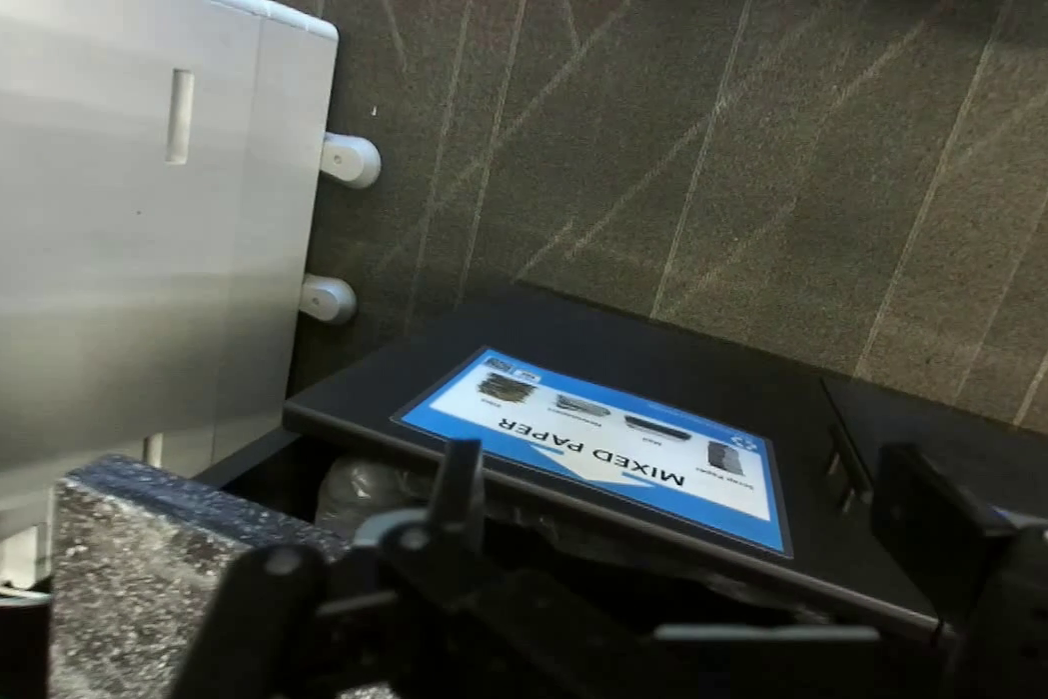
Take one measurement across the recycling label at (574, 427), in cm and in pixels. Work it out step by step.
True size: about 28.5 cm
Edge pixels: (444, 383), (780, 498)
Apparent size = sqrt((780 - 444)^2 + (498 - 383)^2) = 355 px
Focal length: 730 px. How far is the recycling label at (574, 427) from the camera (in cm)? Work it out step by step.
Distance from the camera = focal length * true size / apparent size = 730 * 28.5 / 355 = 58.6 cm
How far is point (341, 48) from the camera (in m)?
1.130
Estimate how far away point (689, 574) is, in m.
0.493
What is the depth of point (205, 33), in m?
0.813
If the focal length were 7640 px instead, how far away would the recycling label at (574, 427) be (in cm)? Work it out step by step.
Distance from the camera = focal length * true size / apparent size = 7640 * 28.5 / 355 = 613.4 cm
